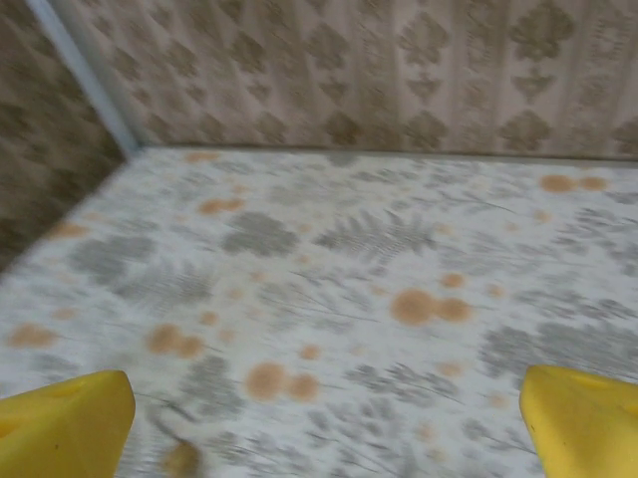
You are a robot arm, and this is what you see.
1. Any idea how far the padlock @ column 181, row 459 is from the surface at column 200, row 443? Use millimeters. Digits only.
26
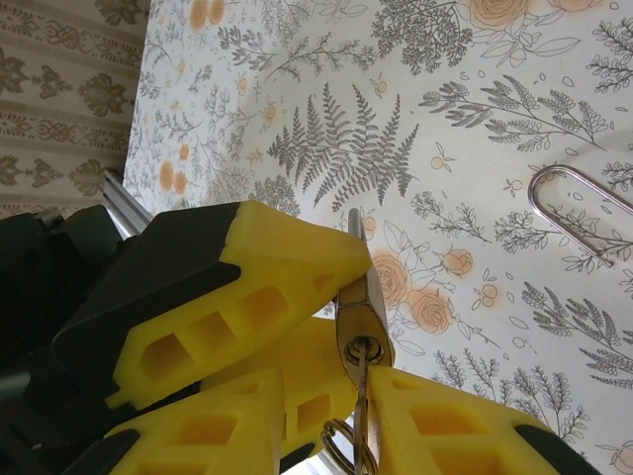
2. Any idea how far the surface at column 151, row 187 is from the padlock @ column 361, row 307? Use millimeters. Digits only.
527
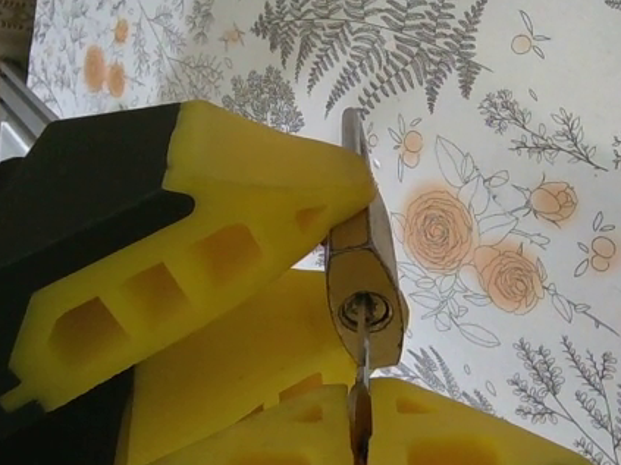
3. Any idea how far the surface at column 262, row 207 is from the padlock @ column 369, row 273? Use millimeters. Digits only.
21
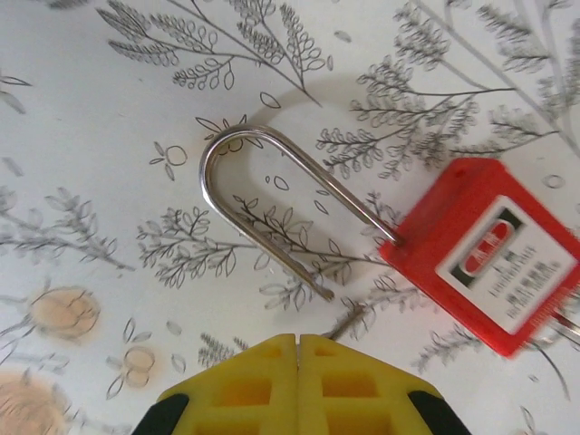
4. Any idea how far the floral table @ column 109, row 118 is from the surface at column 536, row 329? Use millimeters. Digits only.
133
